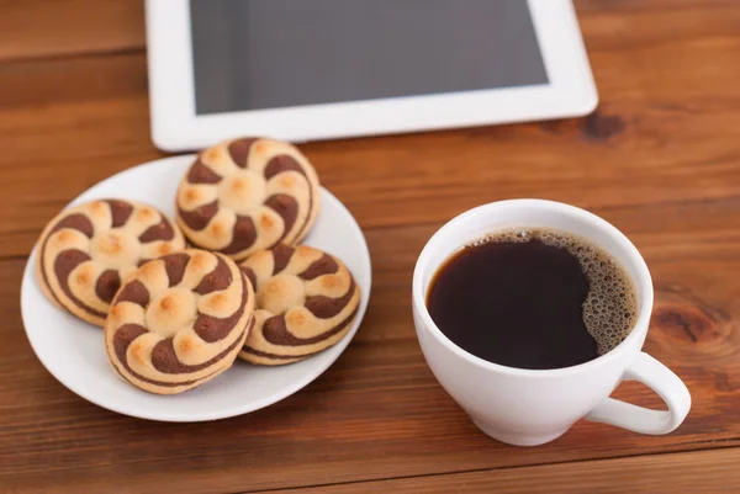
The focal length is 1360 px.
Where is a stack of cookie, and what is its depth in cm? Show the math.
Location: (209, 276)
Edges: (46, 293), (337, 259)
Size in pixels = sqrt((337 - 46)^2 + (293 - 259)^2) = 293 px
Physical size: about 11.6 cm
Depth = focal length * physical size / size in pixels = 1360 * 11.6 / 293 = 53.8 cm
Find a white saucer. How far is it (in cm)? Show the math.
Location: (231, 387)
Edges: (33, 350), (369, 281)
Size in pixels = sqrt((369 - 33)^2 + (350 - 281)^2) = 343 px
Physical size: about 13.3 cm
Depth = focal length * physical size / size in pixels = 1360 * 13.3 / 343 = 52.7 cm
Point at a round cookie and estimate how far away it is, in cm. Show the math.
Location: (100, 253)
Edges: (41, 288), (164, 214)
Size in pixels = sqrt((164 - 41)^2 + (288 - 214)^2) = 144 px
Physical size: about 5.8 cm
Depth = focal length * physical size / size in pixels = 1360 * 5.8 / 144 = 54.8 cm
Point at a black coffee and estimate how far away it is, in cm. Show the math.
Location: (533, 301)
Edges: (427, 296), (637, 303)
Size in pixels = sqrt((637 - 427)^2 + (303 - 296)^2) = 210 px
Physical size: about 7.6 cm
Depth = focal length * physical size / size in pixels = 1360 * 7.6 / 210 = 49.2 cm
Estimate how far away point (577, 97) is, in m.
0.623
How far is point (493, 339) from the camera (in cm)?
48.0
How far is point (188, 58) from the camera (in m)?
0.647
